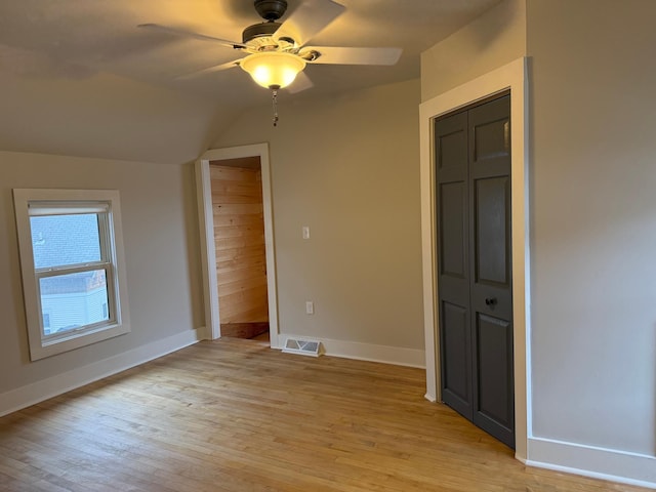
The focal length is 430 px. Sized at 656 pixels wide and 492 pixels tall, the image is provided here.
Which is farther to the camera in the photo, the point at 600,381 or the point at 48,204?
the point at 48,204

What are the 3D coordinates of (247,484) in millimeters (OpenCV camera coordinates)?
(-407, 1205, 2158)

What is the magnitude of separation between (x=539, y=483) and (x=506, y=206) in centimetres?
137

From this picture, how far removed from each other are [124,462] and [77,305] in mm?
1722

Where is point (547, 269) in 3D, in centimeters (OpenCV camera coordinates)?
(109, 11, 212)

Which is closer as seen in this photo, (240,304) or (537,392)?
(537,392)

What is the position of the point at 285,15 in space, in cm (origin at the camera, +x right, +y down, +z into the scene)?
(-22, -116, 216)

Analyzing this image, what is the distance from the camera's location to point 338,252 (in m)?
3.91

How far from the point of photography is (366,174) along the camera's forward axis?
12.1 feet

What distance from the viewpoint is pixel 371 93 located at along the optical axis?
359 cm

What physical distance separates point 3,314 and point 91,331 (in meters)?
0.71

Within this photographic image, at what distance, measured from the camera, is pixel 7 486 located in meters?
2.21

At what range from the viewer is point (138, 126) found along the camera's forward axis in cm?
359

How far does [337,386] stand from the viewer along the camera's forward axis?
3.30 m

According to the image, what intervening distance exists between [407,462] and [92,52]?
9.62 ft

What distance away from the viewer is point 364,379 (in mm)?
3404

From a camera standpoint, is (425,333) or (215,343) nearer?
(425,333)

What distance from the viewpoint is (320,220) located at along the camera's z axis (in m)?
3.97

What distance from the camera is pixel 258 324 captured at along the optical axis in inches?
213

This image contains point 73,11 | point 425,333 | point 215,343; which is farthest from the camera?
point 215,343

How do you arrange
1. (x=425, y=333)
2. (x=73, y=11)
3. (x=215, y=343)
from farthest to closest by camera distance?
(x=215, y=343) > (x=425, y=333) > (x=73, y=11)

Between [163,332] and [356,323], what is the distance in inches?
77.4

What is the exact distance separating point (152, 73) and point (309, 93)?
4.25ft
